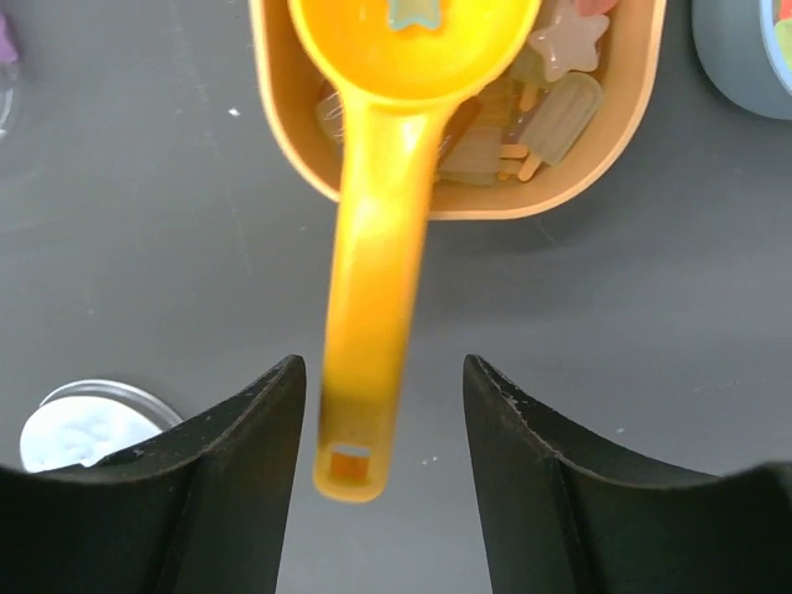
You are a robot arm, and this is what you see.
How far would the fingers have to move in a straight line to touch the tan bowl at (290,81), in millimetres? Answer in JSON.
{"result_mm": 89}

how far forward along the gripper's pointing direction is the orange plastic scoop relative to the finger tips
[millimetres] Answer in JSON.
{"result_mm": 31}

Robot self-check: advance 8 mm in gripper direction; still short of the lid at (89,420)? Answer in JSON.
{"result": true}

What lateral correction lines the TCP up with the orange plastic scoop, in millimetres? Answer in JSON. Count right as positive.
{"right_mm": 5}

